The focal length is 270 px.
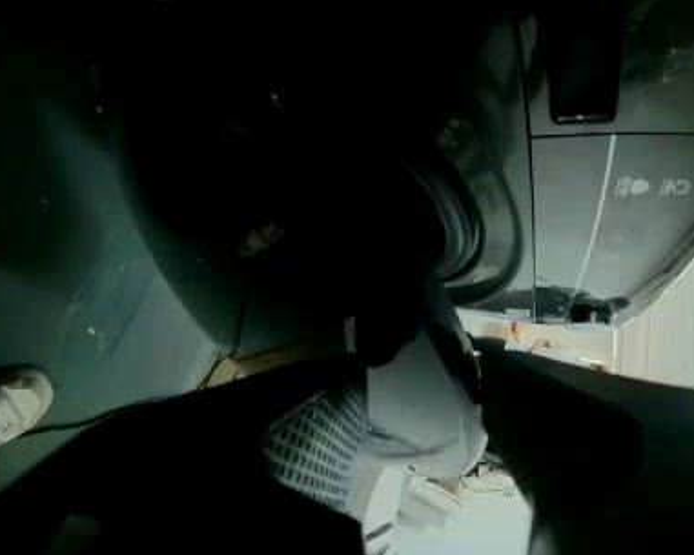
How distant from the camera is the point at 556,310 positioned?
0.896ft

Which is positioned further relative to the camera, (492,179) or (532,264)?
(532,264)

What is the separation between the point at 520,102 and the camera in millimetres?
93

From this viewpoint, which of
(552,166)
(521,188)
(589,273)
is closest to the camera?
(552,166)

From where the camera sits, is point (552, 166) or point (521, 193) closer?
point (552, 166)

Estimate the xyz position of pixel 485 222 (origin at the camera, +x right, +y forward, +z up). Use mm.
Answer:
(107, 191, 40)

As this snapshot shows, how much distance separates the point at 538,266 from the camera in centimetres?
20.7

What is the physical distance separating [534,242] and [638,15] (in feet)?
0.559

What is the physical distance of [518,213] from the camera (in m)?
0.161

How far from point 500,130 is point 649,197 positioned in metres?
0.100

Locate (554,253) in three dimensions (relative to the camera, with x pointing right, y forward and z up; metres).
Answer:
(0.165, 0.180, 0.013)

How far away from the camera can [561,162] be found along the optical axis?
10.7 cm

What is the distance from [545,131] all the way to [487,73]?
43mm

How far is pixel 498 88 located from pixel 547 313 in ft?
1.010

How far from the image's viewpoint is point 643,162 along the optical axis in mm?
77

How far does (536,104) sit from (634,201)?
0.088 m

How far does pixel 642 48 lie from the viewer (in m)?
0.040

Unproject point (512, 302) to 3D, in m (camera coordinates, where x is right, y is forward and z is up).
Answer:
(0.203, 0.305, -0.040)

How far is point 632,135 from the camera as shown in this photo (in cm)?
7.0

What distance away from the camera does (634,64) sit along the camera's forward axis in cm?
4.7

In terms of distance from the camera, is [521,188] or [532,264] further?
[532,264]

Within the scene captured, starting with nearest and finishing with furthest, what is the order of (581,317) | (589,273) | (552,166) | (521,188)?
(552,166) < (521,188) < (589,273) < (581,317)
